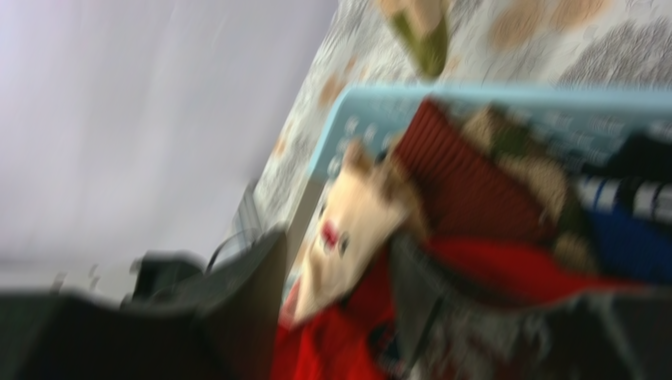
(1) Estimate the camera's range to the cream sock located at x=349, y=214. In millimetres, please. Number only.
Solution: 155
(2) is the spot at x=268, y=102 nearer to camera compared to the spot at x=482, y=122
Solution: No
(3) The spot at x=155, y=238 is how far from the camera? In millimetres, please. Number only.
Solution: 675
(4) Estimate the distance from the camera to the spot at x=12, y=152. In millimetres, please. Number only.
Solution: 528
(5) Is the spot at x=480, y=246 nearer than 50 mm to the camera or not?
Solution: No
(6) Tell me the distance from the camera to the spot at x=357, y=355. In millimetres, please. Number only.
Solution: 132
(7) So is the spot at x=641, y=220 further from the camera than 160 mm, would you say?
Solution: No
